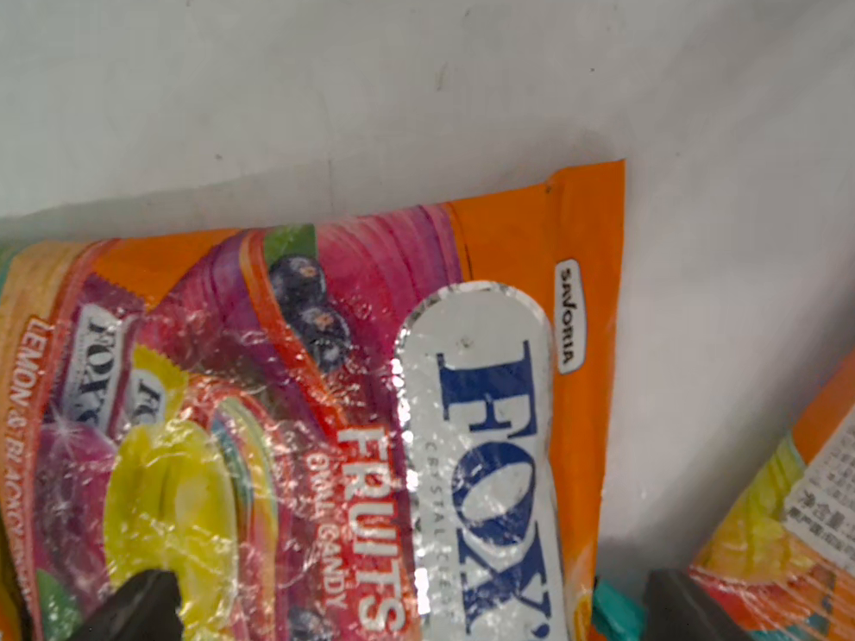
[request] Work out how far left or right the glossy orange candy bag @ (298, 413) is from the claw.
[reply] Estimate: 1.0 in left.
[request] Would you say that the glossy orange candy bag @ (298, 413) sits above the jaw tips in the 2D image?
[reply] Yes.
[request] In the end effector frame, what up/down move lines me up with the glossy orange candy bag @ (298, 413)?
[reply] That's 0.2 in up, gripper frame.
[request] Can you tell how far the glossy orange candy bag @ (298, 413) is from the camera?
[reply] I'd say 5.0 in.
